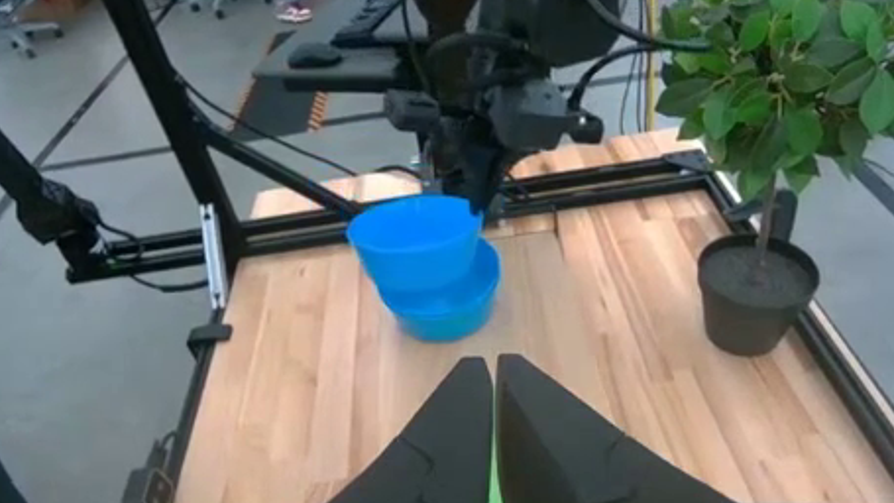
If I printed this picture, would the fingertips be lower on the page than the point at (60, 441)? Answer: No
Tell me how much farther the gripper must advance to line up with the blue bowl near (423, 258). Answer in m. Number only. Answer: 0.403
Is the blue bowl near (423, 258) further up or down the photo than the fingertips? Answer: Up
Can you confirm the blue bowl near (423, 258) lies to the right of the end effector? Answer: No
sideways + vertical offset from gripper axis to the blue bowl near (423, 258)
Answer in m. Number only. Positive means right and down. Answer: (-0.019, 0.118)
